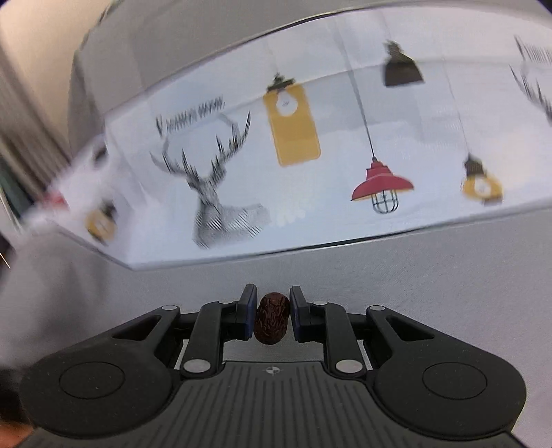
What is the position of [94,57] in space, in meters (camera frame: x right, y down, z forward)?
(-0.351, -0.340, 0.324)

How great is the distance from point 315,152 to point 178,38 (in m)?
0.290

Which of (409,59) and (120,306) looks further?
(120,306)

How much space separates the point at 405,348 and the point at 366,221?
243 mm

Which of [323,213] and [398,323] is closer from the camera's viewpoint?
[398,323]

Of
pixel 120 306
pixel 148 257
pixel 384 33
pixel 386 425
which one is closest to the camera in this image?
pixel 386 425

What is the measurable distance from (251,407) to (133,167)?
1.629 ft

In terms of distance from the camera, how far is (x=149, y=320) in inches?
3.20

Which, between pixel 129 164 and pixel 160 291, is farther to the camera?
pixel 129 164

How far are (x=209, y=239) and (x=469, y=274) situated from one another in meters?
0.338

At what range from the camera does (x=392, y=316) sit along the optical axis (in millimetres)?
86

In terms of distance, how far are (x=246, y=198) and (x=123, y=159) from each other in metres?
0.272

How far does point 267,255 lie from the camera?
318mm

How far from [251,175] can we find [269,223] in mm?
81

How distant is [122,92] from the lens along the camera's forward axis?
0.357 meters

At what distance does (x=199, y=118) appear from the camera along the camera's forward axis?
0.372 m

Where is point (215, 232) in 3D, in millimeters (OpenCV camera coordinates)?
(-85, 2, 375)

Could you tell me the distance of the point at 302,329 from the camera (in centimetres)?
9.6

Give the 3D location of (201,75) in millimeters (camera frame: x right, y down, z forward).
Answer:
(-110, -240, 335)

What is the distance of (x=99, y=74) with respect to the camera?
33.9 cm

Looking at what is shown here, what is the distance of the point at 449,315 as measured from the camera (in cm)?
18.6

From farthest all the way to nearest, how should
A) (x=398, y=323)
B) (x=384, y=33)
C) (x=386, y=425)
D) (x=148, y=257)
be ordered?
1. (x=148, y=257)
2. (x=384, y=33)
3. (x=398, y=323)
4. (x=386, y=425)

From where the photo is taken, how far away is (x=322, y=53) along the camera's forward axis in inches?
11.13
